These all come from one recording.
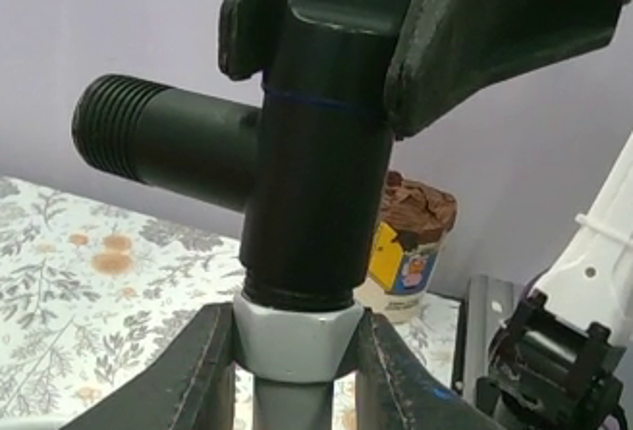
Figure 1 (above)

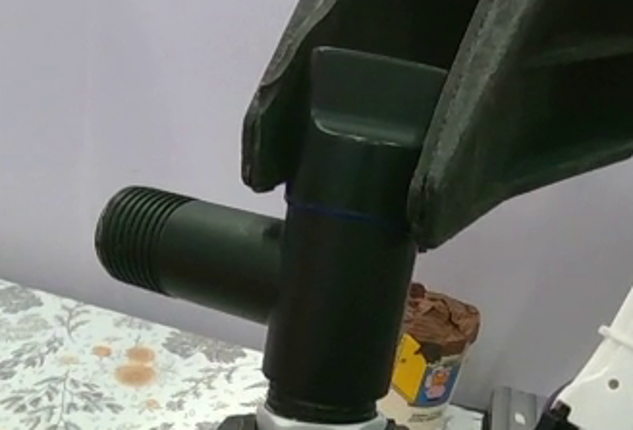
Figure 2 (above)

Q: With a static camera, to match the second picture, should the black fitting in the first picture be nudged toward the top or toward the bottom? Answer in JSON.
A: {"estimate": "toward the bottom"}
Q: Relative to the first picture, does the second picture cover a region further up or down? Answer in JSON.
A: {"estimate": "up"}
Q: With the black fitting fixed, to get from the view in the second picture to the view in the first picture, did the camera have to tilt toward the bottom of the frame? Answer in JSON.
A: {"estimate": "yes"}
